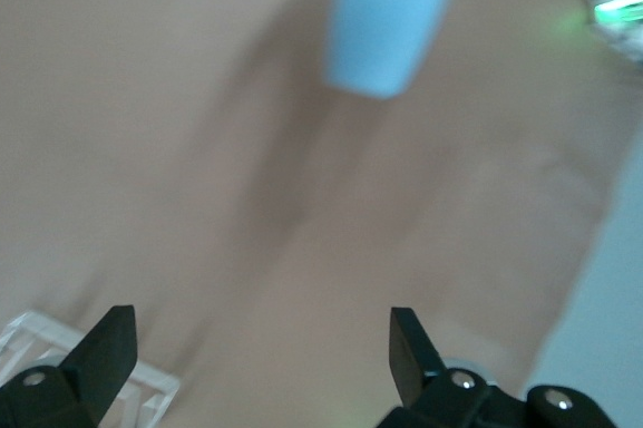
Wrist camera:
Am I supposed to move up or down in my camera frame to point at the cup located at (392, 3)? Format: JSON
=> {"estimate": "up"}
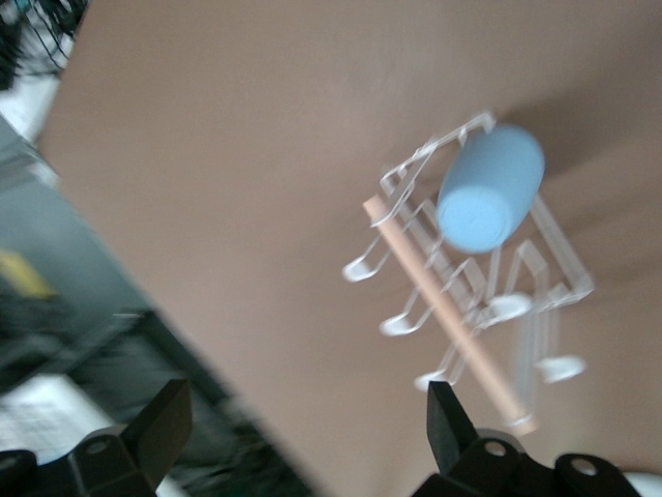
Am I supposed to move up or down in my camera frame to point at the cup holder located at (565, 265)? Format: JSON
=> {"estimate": "up"}
